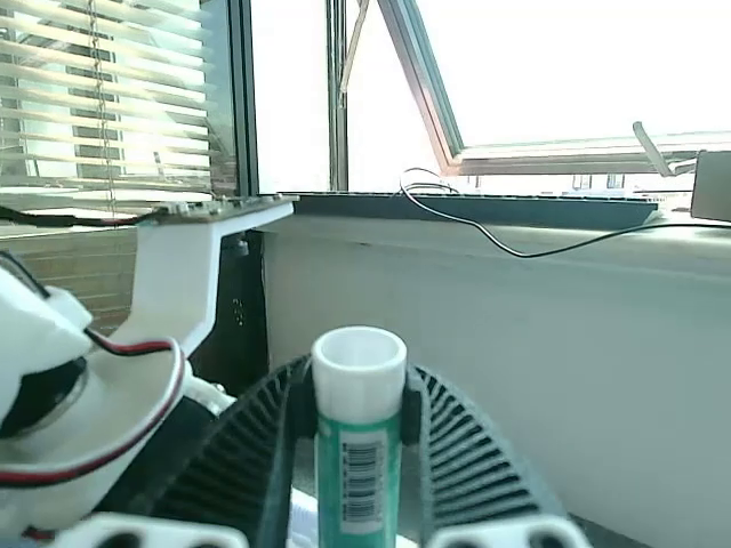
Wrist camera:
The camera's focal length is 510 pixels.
From the camera's viewpoint, the closer of point (426, 17) and point (313, 259) is point (313, 259).
The segment joining point (114, 144) and point (455, 121) has a length of 59 centimeters.
The depth of point (706, 39) is 66 centimeters.
